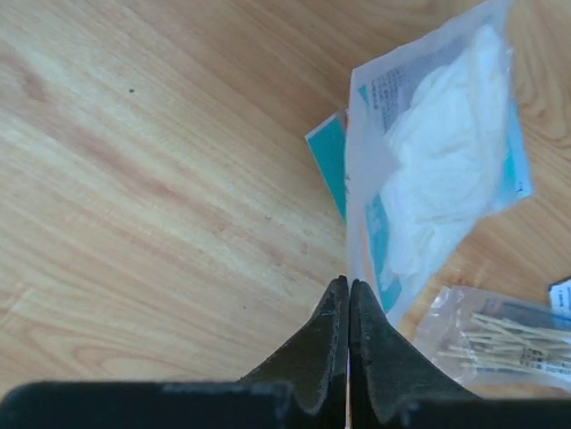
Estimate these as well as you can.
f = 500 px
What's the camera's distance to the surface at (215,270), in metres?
0.226 metres, roughly.

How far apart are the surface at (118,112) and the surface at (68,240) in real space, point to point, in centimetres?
They're about 5.7 centimetres apart.

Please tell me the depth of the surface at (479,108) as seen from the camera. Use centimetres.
It's 17.1 centimetres away.

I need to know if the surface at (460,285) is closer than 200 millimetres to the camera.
No

